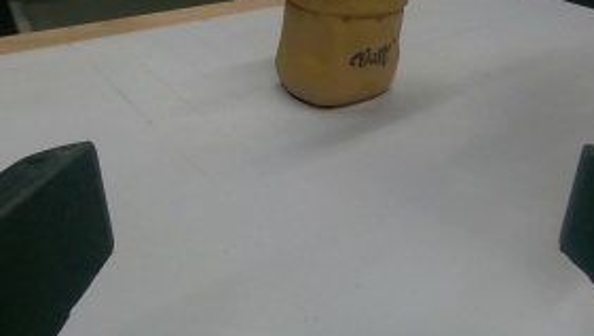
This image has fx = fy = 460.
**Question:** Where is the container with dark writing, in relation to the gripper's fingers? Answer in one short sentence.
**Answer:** It is on the white surface, beyond the gap between the two gripper fingers.

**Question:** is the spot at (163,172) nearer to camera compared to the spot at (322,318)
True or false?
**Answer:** False.

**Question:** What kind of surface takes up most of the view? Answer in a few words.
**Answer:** A flat white tabletop

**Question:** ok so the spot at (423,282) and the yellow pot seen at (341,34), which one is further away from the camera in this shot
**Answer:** yellow pot seen at (341,34)

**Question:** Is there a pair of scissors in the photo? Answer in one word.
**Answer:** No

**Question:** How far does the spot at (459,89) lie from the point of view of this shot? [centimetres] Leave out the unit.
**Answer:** 33.8

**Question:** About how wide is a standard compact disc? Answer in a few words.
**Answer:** About 12 centimetres

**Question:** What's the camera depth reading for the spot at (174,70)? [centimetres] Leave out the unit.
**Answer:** 34.1

